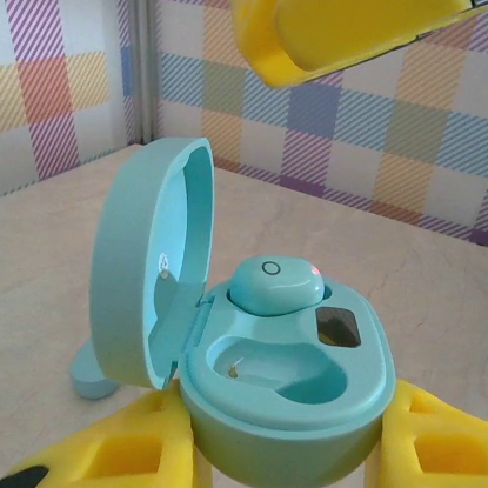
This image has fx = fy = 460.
<question>If the camera fired its flash, would the lid located at <152, 251> catch less of that light than the seated earbud located at <269, 286>?</question>
<answer>No</answer>
<question>If the seated earbud located at <269, 286> were packed so it is in the same image column as the lid located at <152, 251>, would that mean pushing it left?</question>
<answer>Yes</answer>
<question>To pass between the seated earbud located at <269, 286> and the lid located at <152, 251> without going around either, which side of the lid located at <152, 251> should the fingers skim past, left or right?</question>
<answer>Right</answer>
<question>Does reaching the lid located at <152, 251> with the camera take a longer move than reaching the seated earbud located at <269, 286>?</question>
<answer>No</answer>
